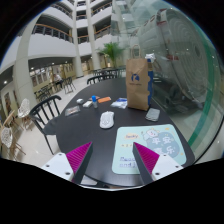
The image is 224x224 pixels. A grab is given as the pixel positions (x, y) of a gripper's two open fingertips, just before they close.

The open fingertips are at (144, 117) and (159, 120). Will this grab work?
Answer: Yes

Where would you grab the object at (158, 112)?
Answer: [[145, 114], [160, 114]]

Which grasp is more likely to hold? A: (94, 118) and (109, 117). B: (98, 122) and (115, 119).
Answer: B

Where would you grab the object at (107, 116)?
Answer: [[98, 121], [115, 120]]

